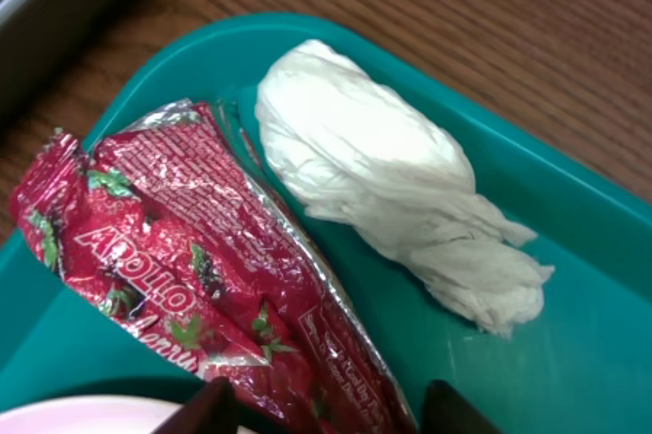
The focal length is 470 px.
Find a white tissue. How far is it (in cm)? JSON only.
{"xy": [375, 169], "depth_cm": 11.1}
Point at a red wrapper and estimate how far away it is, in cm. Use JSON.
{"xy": [148, 221], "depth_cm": 12.1}
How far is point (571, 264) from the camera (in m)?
0.129
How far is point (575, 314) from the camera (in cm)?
12.7
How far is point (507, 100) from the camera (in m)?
0.142
